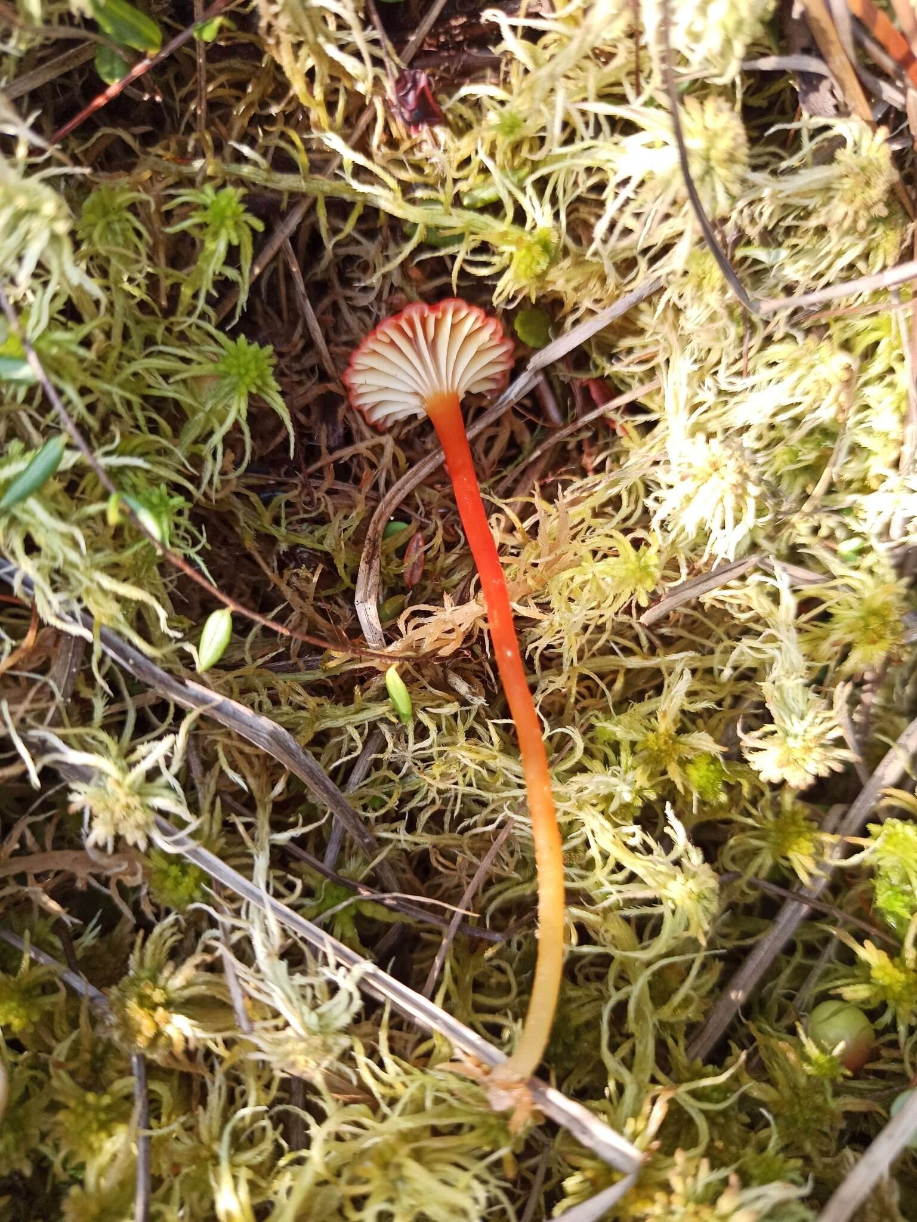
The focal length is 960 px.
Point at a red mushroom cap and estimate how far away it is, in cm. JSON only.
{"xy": [427, 360], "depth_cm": 11.1}
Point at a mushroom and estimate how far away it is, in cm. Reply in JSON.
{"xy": [435, 390], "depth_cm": 11.6}
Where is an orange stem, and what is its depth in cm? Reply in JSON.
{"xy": [525, 736], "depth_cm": 11.2}
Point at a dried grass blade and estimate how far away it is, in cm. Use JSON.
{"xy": [413, 1006], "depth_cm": 10.9}
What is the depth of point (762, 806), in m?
0.120
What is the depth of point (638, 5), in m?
0.100
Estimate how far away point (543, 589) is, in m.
0.124
